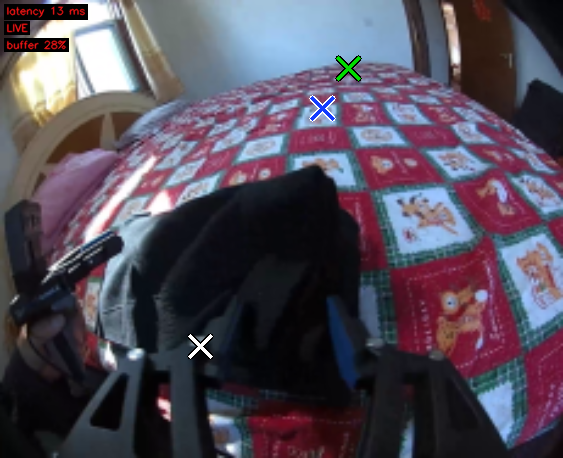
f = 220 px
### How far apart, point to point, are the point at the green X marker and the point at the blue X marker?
870 mm

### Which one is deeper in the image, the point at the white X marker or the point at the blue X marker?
the point at the blue X marker

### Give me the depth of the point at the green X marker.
886 mm

